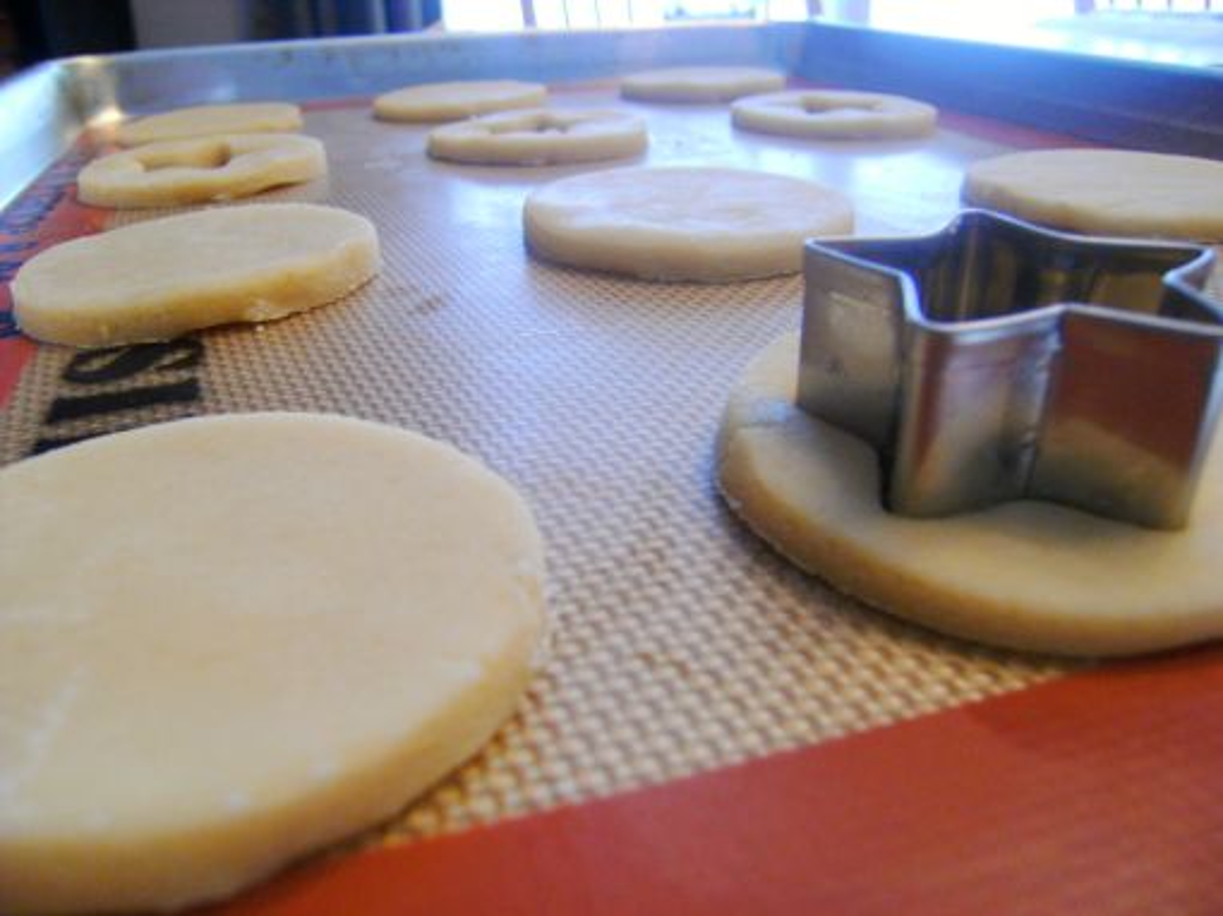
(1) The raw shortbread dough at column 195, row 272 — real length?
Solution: I'd put the raw shortbread dough at column 195, row 272 at 6 centimetres.
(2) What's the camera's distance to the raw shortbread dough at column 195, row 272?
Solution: I'd estimate 28 centimetres.
